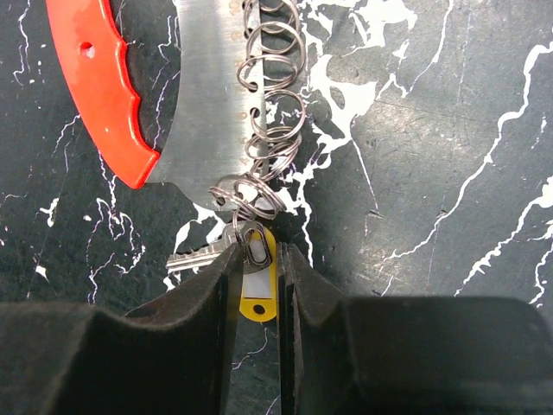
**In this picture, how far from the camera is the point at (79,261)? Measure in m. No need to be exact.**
0.17 m

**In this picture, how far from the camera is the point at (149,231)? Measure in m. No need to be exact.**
0.16 m

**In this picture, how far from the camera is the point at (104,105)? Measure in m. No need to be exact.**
0.14 m

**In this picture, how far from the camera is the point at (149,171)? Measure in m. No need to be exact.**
0.15 m

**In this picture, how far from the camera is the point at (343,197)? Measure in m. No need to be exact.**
0.15 m

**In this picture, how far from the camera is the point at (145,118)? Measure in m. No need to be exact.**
0.15 m

